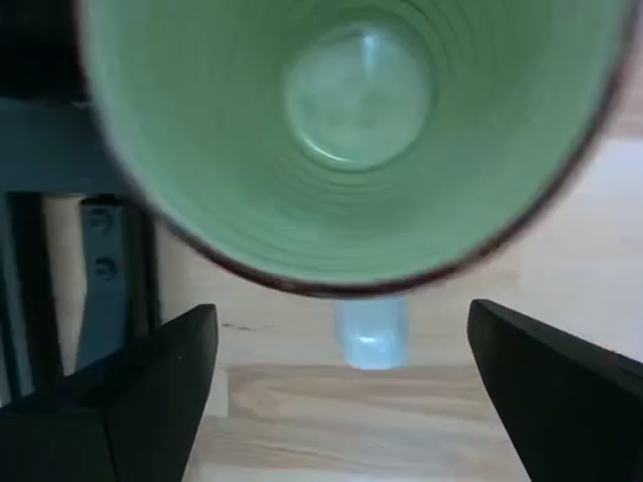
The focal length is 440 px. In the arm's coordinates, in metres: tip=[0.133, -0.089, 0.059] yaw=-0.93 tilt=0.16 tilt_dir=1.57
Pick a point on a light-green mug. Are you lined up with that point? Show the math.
Light-green mug: pixel (356, 134)
Going straight down, the gripper lands at: (349, 243)
Offset right in the picture: about 0.003 m
Offset up in the picture: about 0.045 m
Picture right, in the arm's axes = (cos(yaw), sin(yaw)) = (cos(-0.93), sin(-0.93)) = (0.598, -0.802)
Picture up, in the arm's axes = (-sin(yaw), cos(yaw)) = (0.802, 0.598)
Move = offset right * picture right + offset up * picture up = 0.003 * (0.598, -0.802) + 0.045 * (0.802, 0.598) = (0.038, 0.025) m
Target = tip + move = (0.133, -0.089) + (0.038, 0.025) = (0.171, -0.064) m
Distance to move = sqrt(0.038^2 + 0.025^2) = 0.045 m
Lined up (within 0.02 m)? 0.045 >= 0.02, so no
